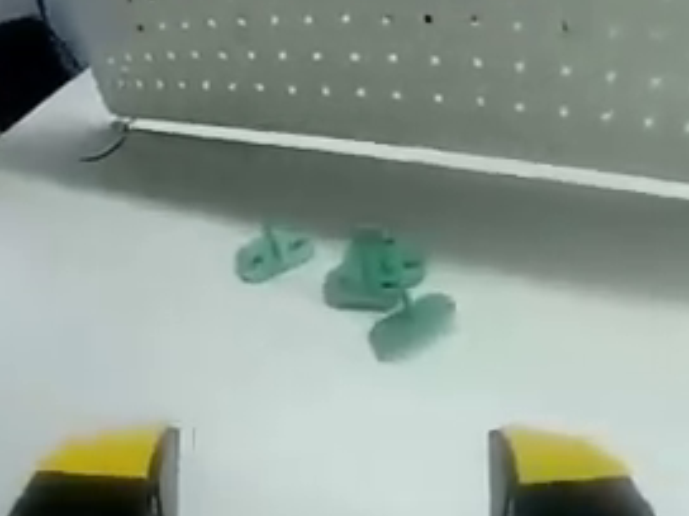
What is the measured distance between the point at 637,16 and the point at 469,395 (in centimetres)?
20.2

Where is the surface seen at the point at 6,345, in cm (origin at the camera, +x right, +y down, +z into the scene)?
(-21.6, 6.4, 29.5)

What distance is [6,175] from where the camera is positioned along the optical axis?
0.453 meters

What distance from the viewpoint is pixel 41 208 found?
39.7 centimetres

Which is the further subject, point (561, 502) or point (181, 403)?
point (181, 403)

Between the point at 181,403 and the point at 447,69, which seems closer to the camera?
the point at 181,403

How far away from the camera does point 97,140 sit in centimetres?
46.2

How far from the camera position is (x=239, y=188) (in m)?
0.369

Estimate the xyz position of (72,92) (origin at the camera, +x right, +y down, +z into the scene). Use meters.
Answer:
(-0.334, -0.195, 0.573)

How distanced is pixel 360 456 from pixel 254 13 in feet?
0.885

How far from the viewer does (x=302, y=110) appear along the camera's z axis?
363 millimetres

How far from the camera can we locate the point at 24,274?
0.341 meters

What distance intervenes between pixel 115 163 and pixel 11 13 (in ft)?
8.527

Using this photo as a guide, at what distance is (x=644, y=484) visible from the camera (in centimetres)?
18.2

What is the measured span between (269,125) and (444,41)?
15.7cm

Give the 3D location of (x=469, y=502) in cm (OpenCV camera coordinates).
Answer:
(5.0, 10.0, 19.6)

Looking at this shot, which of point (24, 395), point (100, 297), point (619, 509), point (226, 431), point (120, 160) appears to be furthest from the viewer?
point (120, 160)

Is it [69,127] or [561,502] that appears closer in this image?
[561,502]

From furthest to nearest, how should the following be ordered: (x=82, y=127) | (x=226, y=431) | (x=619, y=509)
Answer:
1. (x=82, y=127)
2. (x=226, y=431)
3. (x=619, y=509)

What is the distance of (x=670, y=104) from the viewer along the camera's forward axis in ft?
0.809

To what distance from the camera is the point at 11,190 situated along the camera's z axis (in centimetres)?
43.1

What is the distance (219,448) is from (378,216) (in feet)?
0.541

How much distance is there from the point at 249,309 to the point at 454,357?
113mm
